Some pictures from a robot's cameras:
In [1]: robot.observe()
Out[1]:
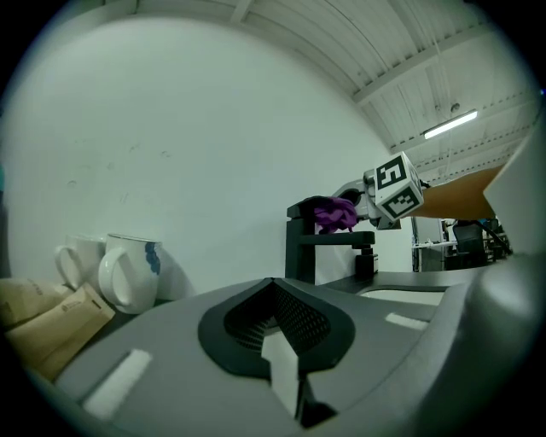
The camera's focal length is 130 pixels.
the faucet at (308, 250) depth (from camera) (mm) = 218
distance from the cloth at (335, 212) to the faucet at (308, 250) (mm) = 81
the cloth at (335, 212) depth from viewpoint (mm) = 217
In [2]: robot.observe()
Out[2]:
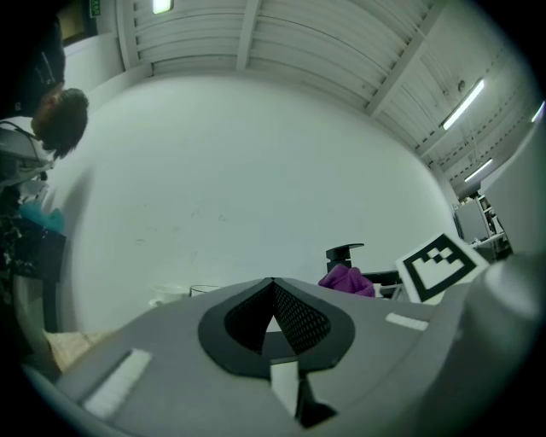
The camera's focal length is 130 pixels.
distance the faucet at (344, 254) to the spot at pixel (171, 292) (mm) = 338
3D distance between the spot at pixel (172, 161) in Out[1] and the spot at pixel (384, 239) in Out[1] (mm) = 973
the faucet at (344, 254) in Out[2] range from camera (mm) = 251
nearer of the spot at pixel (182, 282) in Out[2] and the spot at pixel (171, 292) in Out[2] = spot at pixel (171, 292) in Out[2]
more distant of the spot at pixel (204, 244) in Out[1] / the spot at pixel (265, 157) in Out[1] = spot at pixel (265, 157) in Out[1]
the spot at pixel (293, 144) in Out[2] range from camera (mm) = 483
